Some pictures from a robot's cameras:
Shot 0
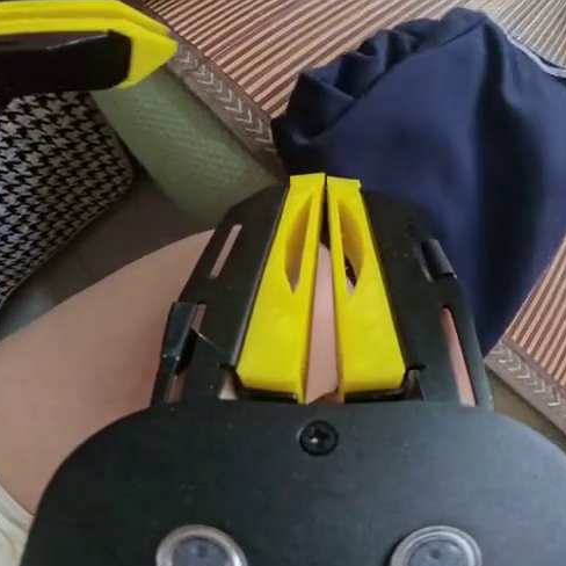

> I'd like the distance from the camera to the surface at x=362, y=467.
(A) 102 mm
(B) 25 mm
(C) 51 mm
C
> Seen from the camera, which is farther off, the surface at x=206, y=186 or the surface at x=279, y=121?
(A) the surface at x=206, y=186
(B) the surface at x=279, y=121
A
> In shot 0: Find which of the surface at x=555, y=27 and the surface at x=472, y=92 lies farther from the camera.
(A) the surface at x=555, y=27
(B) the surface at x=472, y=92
A
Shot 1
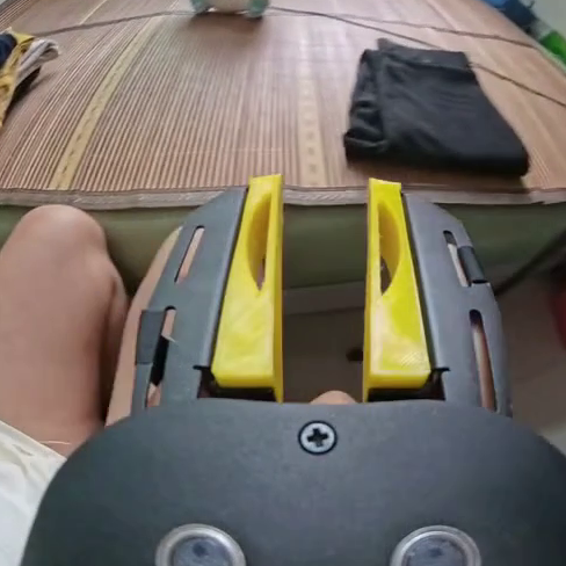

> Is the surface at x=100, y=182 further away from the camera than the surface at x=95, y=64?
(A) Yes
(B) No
B
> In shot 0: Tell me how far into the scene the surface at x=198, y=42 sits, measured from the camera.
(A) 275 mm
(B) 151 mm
A
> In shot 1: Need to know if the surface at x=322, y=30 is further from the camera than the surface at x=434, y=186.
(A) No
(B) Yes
B
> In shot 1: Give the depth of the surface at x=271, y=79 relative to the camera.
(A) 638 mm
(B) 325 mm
A
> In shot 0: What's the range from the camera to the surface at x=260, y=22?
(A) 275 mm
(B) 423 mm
A
